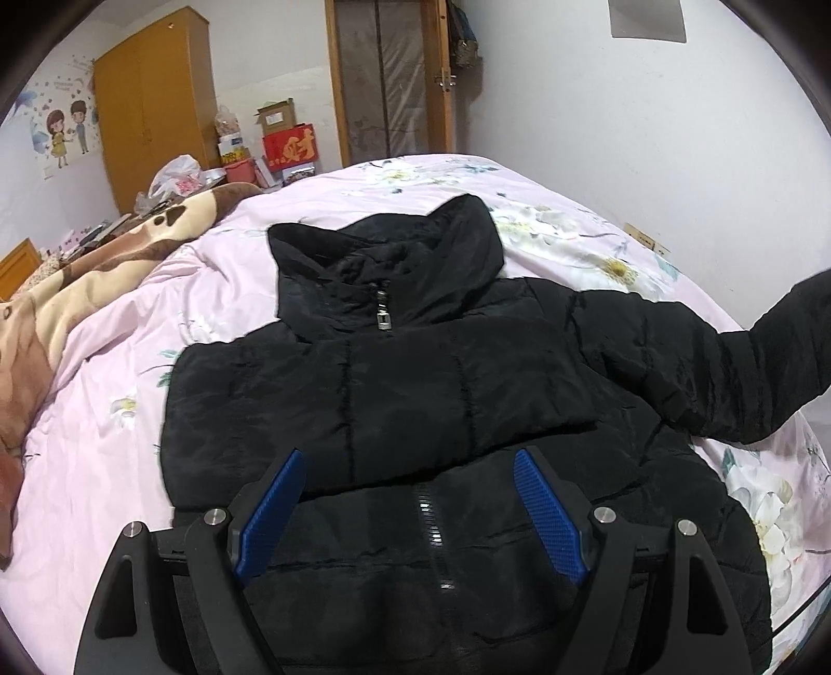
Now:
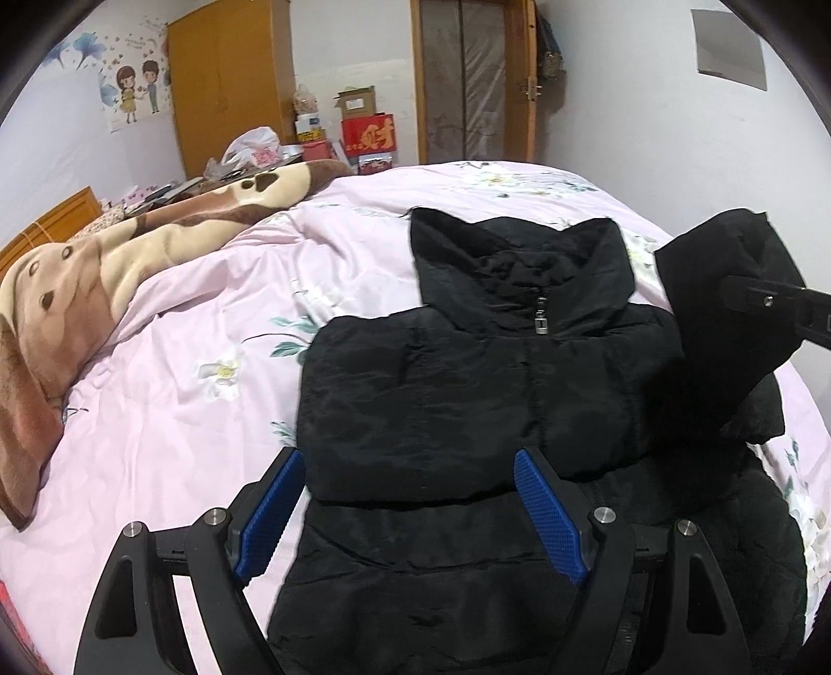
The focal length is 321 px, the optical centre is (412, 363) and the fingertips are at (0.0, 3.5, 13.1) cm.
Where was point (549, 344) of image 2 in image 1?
[373, 340]
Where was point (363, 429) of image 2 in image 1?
[196, 444]
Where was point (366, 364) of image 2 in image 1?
[200, 385]
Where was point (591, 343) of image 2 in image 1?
[425, 331]
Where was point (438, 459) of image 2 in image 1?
[248, 467]
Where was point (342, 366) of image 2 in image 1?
[183, 390]
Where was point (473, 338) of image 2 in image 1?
[302, 346]
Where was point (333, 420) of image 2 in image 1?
[176, 438]
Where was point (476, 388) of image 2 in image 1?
[288, 396]
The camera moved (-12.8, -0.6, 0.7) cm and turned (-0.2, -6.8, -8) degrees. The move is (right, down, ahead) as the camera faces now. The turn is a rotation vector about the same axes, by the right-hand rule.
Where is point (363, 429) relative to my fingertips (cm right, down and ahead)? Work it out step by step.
In image 1: (196, 444)
Lens distortion: too large to triangulate
Estimated depth ≈ 23.8 cm
Right of the camera = (x − centre x) × depth ÷ focal length = (363 − 412) × 23.8 ÷ 321 = -3.6 cm
Down from the camera = (y − centre y) × depth ÷ focal length = (429 − 363) × 23.8 ÷ 321 = 4.9 cm
Offset = (right, down, depth) − fingertips = (-3.6, 4.9, 23.8) − (0.0, 3.5, 13.1) = (-3.6, 1.4, 10.7) cm
If I closed now, would that point be between the fingertips? no
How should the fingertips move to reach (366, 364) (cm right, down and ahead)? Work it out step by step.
In image 1: (200, 385)
Lens distortion: too large to triangulate
Estimated depth ≈ 26.6 cm
Right of the camera = (x − centre x) × depth ÷ focal length = (366 − 412) × 26.6 ÷ 321 = -3.8 cm
Down from the camera = (y − centre y) × depth ÷ focal length = (364 − 363) × 26.6 ÷ 321 = 0.1 cm
Offset = (right, down, depth) − fingertips = (-3.8, 0.1, 26.6) − (0.0, 3.5, 13.1) = (-3.8, -3.4, 13.5) cm
If I closed now, would that point be between the fingertips? no
